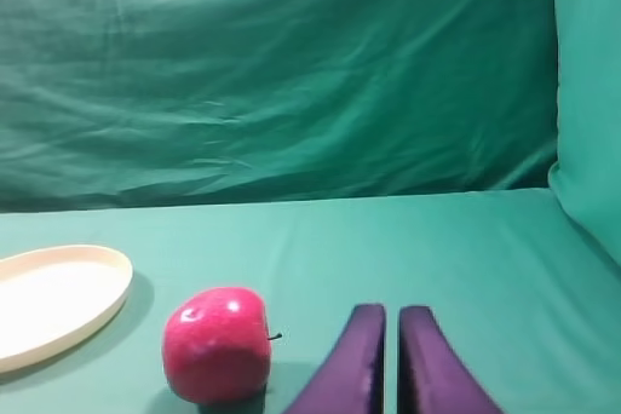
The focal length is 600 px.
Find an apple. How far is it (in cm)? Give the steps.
Position in the image: (216, 348)
Edge pixels: (219, 288), (219, 402)
Apparent size = 402 - 288 = 114 px
Physical size: about 7.6 cm
Distance from the camera = focal length * physical size / apparent size = 600 * 7.6 / 114 = 40.0 cm
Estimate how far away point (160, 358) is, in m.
0.480
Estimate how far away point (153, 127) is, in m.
0.745
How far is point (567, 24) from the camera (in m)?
0.618
